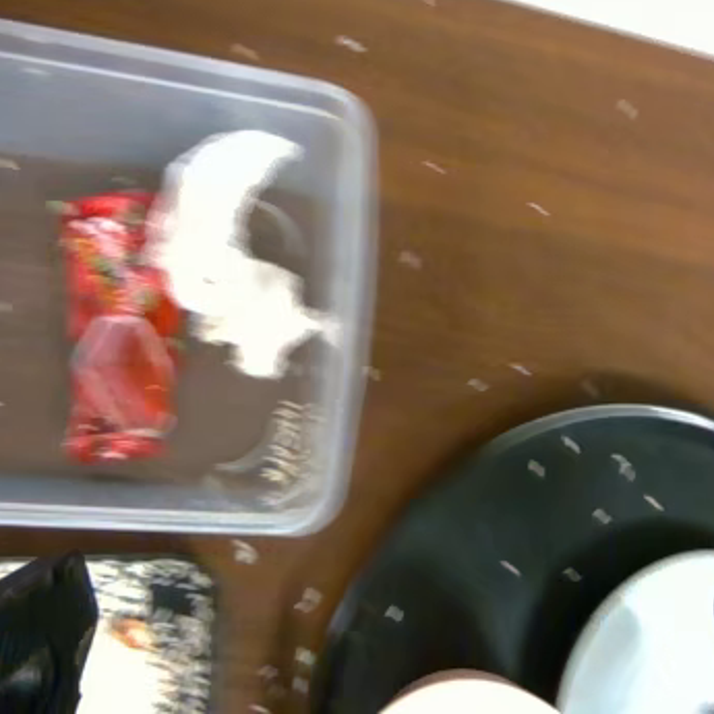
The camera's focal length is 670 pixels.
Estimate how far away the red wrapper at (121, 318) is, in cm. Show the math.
Real size: about 13.5 cm
Edge pixels: (118, 193), (125, 458)
Size in pixels = sqrt((125 - 118)^2 + (458 - 193)^2) = 265 px
Distance from the camera = focal length * real size / size in pixels = 670 * 13.5 / 265 = 34.1 cm
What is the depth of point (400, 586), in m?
0.348
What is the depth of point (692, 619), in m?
0.378
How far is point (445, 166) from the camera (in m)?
0.401
